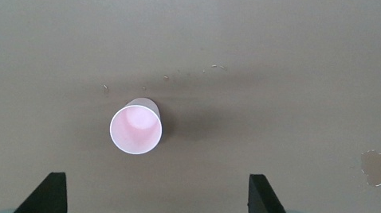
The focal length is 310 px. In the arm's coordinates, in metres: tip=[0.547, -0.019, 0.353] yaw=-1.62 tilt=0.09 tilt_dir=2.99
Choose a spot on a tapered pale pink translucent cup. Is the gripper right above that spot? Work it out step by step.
Tapered pale pink translucent cup: at (135, 127)
Spot straight below the gripper: (174, 63)
Gap right in the image ≈ -0.069 m
Gap up in the image ≈ -0.110 m
Image right, in the arm's axes = (cos(yaw), sin(yaw)) = (cos(-1.62), sin(-1.62)) = (-0.049, -0.999)
Image up, in the arm's axes = (-sin(yaw), cos(yaw)) = (0.999, -0.049)
Move = gap right * image right + gap up * image up = -0.069 * (-0.049, -0.999) + (-0.110) * (0.999, -0.049) = (-0.107, 0.074) m
Goal = tip + move = (0.547, -0.019) + (-0.107, 0.074) = (0.440, 0.055) m
Length of the move = sqrt((-0.107)^2 + 0.074^2) = 0.130 m
Lined up (within 0.02 m)? 0.130 >= 0.02, so no
